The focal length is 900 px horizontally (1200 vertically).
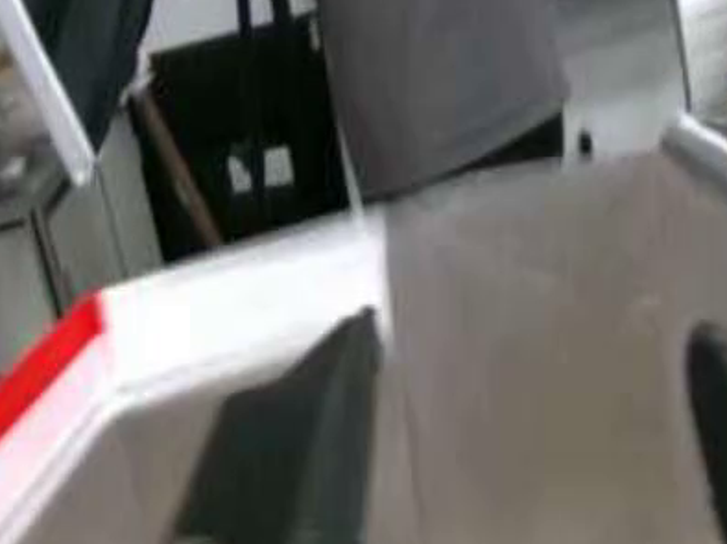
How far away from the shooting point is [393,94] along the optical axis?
1.07m

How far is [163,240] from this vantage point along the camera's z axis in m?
2.58

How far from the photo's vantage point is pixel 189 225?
2575 millimetres

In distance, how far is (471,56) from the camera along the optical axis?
41.86 inches

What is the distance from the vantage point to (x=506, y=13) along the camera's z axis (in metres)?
1.08

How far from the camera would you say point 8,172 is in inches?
67.36

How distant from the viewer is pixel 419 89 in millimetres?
1065

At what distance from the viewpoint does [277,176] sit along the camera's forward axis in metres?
2.54

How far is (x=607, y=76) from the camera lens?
2385 millimetres
